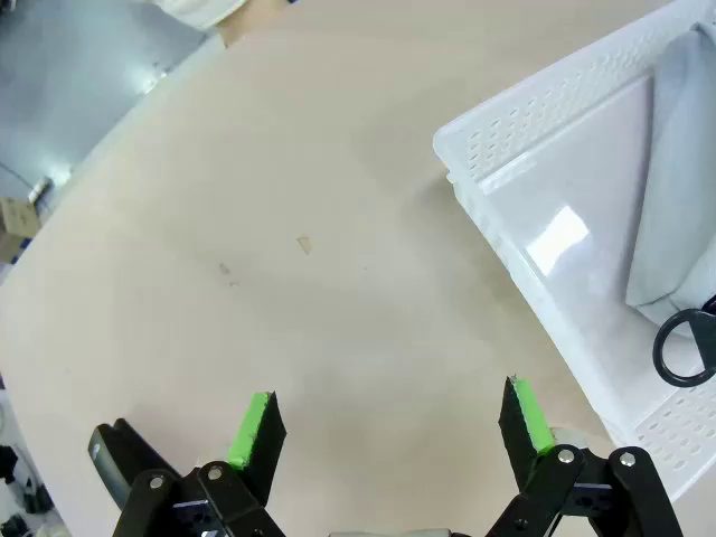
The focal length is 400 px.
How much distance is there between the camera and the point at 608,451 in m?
0.22

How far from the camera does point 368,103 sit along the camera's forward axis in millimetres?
272

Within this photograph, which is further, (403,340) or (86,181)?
(86,181)

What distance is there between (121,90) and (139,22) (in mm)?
330

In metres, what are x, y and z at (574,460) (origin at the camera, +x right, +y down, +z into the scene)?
(0.054, 0.044, 0.088)

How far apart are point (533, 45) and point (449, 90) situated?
84 millimetres

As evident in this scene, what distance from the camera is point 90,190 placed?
0.31m

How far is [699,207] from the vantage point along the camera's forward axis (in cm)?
20.2

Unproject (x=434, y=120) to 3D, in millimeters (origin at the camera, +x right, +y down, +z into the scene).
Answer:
(48, -118, 262)

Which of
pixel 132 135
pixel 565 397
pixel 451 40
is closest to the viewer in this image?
pixel 565 397

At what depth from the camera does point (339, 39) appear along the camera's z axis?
0.28m

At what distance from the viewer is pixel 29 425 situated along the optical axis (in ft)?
0.99

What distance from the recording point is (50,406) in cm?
29.7

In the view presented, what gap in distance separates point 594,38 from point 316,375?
0.34 metres

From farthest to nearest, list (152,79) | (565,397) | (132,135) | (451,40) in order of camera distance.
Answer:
(152,79) > (132,135) > (451,40) > (565,397)

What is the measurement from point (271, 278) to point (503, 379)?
6.58 inches

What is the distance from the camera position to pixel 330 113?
27.6 centimetres

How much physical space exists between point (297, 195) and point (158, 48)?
1394 mm

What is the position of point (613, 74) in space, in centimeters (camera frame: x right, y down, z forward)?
(17.1, -14.8, 21.4)

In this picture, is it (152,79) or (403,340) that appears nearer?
(403,340)

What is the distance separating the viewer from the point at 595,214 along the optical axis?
0.774ft

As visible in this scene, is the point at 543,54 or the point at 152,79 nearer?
the point at 543,54

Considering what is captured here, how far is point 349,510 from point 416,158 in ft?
0.80
